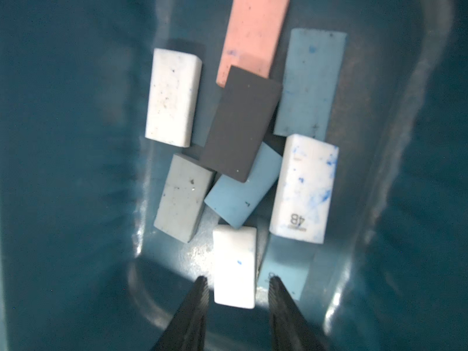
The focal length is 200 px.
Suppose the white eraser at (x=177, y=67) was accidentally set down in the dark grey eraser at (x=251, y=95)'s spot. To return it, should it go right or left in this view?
left
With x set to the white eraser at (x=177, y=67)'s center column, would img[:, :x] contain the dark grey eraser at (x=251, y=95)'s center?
no
